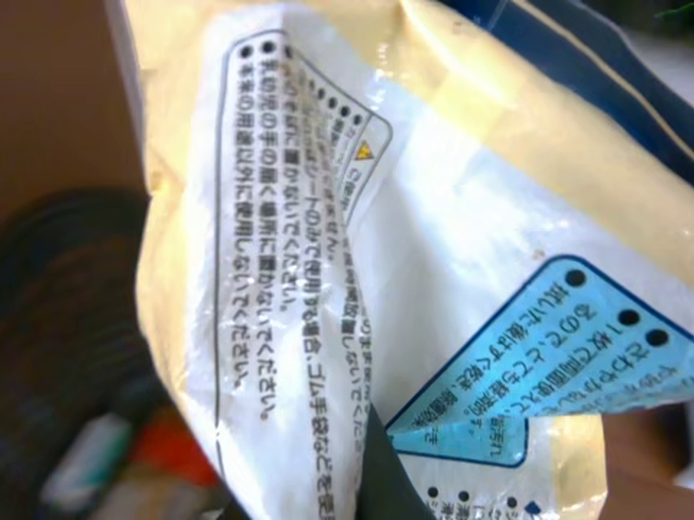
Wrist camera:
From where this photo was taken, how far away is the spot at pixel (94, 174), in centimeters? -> 43.7 centimeters
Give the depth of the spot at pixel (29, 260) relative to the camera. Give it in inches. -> 13.4 inches
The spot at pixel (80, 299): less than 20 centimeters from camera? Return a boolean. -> false
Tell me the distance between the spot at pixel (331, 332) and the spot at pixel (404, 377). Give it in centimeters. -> 5.4 centimeters
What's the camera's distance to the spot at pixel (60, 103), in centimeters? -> 46.6 centimeters
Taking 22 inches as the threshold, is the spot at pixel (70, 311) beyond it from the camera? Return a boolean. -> false
